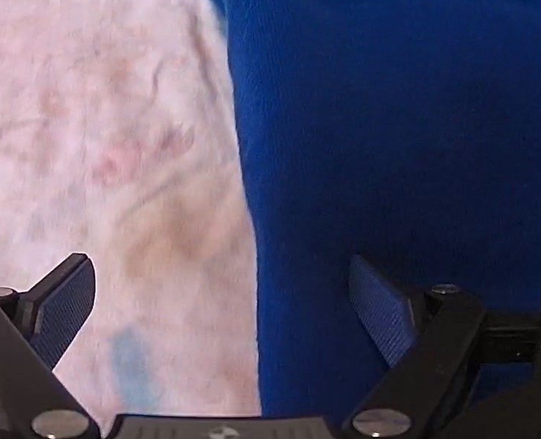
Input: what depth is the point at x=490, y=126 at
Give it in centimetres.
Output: 18.2
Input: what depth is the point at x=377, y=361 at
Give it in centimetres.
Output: 14.5
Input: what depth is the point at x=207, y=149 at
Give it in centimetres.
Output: 23.3
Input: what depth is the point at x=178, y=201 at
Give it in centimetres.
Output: 21.4
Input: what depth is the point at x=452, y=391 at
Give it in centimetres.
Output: 7.8
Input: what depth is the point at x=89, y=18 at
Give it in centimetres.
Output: 30.2
